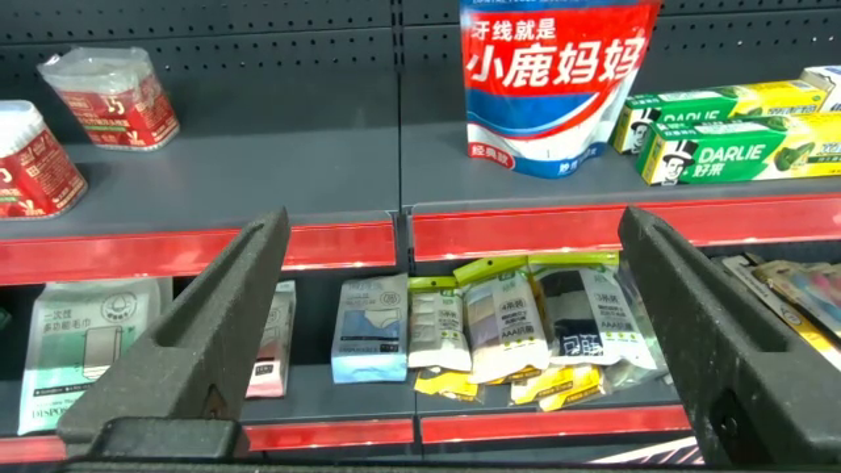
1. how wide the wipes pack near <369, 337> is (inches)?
~4.5 inches
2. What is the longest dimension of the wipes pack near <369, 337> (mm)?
~179 millimeters
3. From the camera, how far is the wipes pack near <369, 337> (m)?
~0.715 meters
